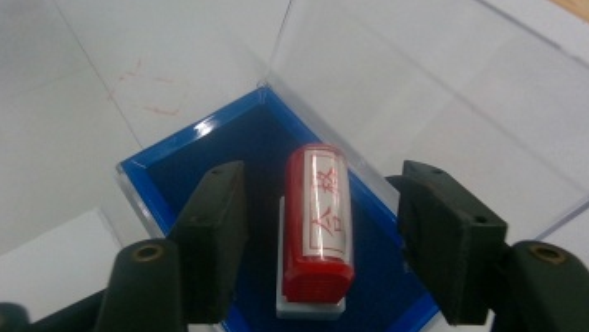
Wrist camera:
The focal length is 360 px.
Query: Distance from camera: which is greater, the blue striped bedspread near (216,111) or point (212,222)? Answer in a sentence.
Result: I can't answer that: there isn't a blue striped bedspread in the photo.
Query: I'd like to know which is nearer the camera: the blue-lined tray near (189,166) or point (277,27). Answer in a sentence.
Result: Between the blue-lined tray near (189,166) and point (277,27), the lens is nearest to the blue-lined tray near (189,166).
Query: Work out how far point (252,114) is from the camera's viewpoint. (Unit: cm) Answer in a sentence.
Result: Point (252,114) appears at a camera distance of 18.2 cm.
